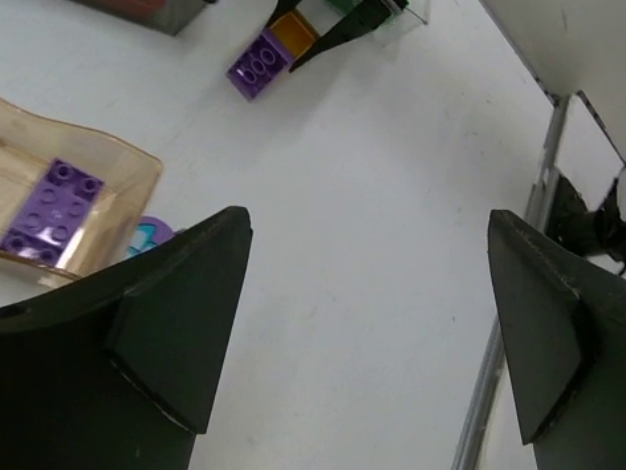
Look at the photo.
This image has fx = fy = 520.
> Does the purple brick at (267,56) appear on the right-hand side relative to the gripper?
no
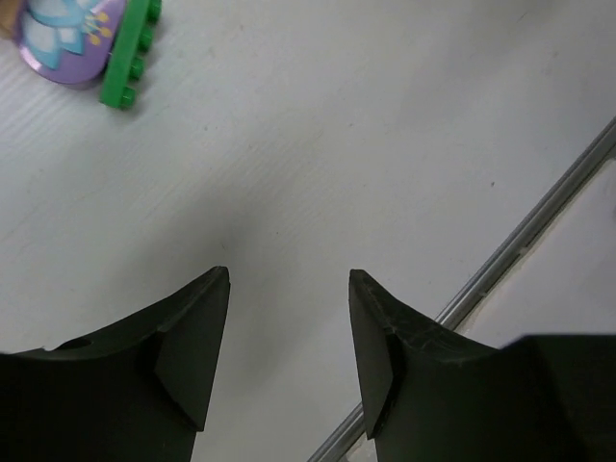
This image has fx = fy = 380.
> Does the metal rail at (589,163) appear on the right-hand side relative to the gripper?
yes
